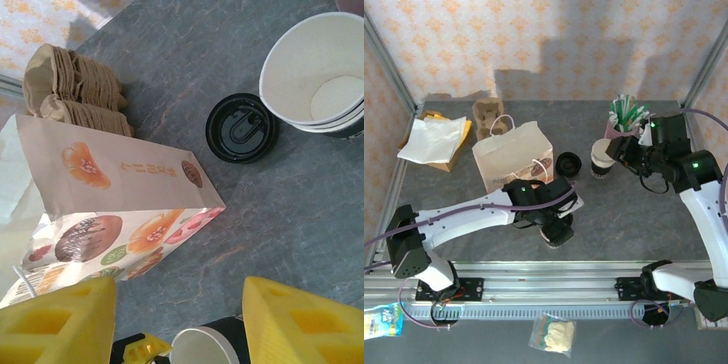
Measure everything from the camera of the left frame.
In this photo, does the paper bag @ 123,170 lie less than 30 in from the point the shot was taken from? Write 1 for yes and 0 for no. 1
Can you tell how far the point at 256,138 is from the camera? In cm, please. about 38.2 cm
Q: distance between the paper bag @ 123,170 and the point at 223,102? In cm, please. about 16.3 cm
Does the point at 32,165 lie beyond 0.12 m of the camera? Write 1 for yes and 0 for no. 1
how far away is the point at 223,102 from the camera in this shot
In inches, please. about 15.3 in
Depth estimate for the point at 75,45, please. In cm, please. about 72.4 cm
